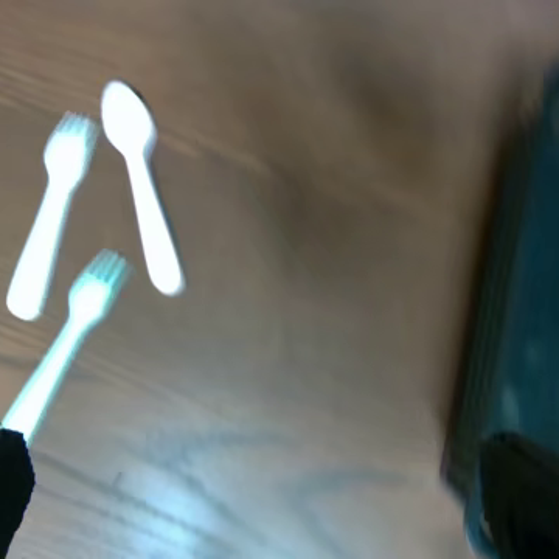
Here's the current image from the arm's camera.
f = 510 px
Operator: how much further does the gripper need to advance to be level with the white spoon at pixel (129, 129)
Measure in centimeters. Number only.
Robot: 32.6
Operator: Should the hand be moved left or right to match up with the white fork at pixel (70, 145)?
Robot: left
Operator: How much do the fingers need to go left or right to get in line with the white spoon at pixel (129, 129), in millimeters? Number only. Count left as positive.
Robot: 91
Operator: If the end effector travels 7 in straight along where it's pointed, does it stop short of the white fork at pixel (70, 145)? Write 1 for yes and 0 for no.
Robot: 1
